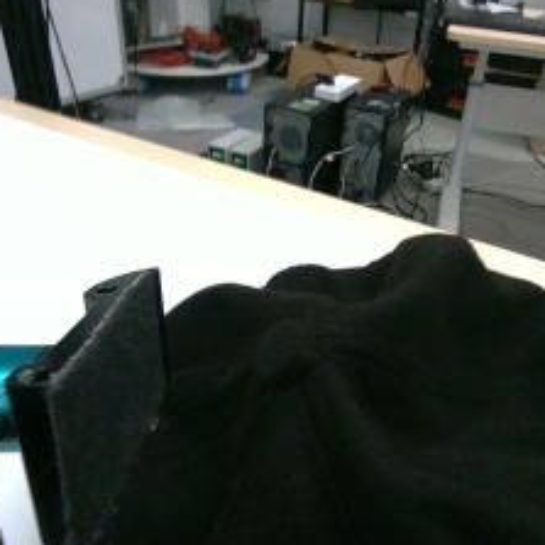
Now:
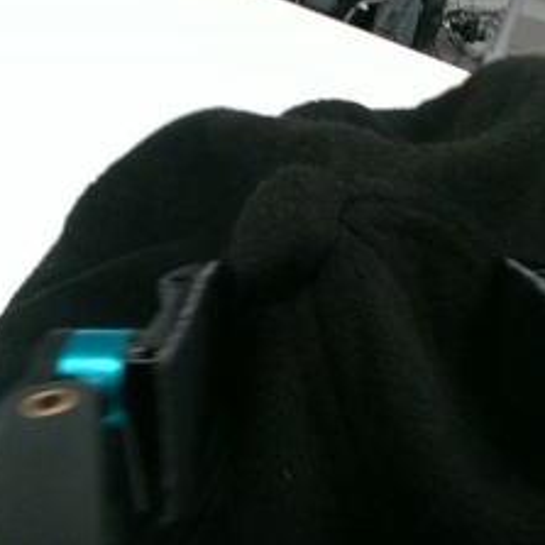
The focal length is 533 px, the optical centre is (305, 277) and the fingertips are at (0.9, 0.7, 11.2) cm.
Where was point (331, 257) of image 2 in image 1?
[311, 366]
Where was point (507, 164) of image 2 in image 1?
[403, 311]
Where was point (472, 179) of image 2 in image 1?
[383, 321]
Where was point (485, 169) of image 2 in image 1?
[390, 315]
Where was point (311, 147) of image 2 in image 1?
[294, 308]
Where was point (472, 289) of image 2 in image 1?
[389, 378]
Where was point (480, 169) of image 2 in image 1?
[387, 315]
